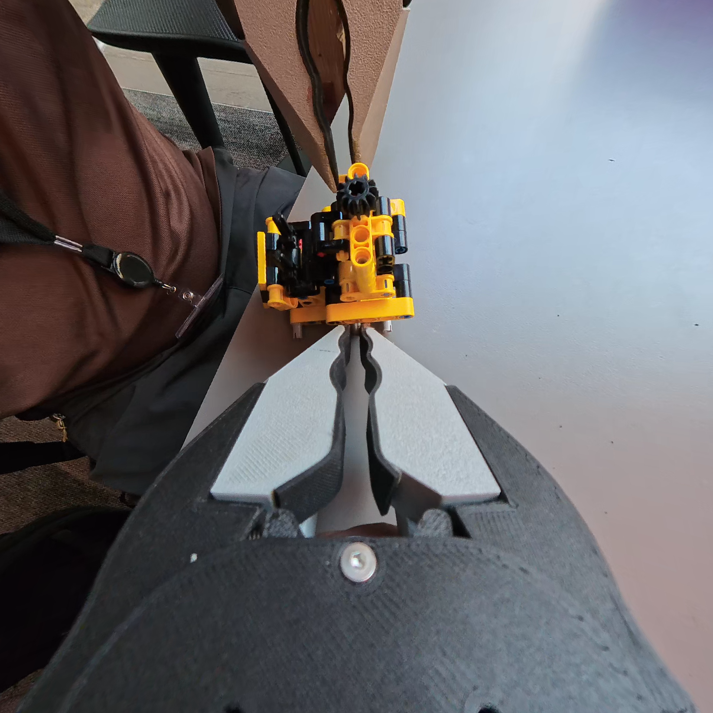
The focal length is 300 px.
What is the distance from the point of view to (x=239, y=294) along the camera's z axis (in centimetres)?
36.3

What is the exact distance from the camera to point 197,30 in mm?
318

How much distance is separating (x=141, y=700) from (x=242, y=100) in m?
1.651

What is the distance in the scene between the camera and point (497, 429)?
80 mm

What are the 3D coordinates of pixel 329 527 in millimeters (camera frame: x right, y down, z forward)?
(-13, 80, 141)

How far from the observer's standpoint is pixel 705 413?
0.442ft

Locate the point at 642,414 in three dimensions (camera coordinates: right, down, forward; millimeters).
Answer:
(131, 27, 138)

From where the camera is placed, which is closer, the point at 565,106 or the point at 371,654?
the point at 371,654

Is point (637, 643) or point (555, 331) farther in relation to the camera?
point (555, 331)

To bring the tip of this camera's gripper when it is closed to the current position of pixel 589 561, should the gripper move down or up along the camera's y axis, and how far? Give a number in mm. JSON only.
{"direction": "down", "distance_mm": 51}

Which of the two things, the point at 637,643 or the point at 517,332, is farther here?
the point at 517,332

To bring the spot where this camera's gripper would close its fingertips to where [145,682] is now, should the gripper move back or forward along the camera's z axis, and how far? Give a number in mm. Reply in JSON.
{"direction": "back", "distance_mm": 115}

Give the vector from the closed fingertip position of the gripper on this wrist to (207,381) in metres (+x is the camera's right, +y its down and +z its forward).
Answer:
(-0.161, 0.042, 0.172)

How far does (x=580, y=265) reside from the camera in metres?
0.158

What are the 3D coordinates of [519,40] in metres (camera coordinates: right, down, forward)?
(0.108, -0.210, 0.198)

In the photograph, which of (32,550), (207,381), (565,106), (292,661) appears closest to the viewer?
(292,661)

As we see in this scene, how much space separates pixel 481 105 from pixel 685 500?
237 millimetres

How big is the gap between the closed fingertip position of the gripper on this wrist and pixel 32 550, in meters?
0.830

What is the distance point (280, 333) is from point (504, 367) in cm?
12.0

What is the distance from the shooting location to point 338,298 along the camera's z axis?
13.3 cm

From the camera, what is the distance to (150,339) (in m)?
0.303

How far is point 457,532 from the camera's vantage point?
6.0cm

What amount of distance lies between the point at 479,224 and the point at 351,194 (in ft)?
0.311

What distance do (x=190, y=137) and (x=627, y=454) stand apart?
1619mm

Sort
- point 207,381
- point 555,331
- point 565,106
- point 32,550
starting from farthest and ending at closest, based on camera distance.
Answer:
point 32,550 > point 207,381 > point 565,106 > point 555,331

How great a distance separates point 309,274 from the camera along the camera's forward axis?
0.126 meters

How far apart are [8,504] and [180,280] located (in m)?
1.119
